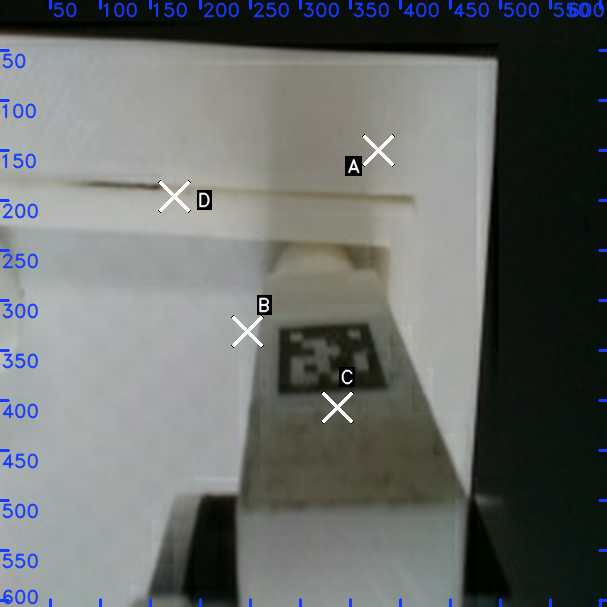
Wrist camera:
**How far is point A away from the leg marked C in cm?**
5.3 cm

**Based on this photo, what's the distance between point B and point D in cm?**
4.2 cm

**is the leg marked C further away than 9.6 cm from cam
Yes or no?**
no

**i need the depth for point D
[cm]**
11.3 cm

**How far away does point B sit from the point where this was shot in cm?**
14.7 cm

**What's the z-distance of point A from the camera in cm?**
11.2 cm

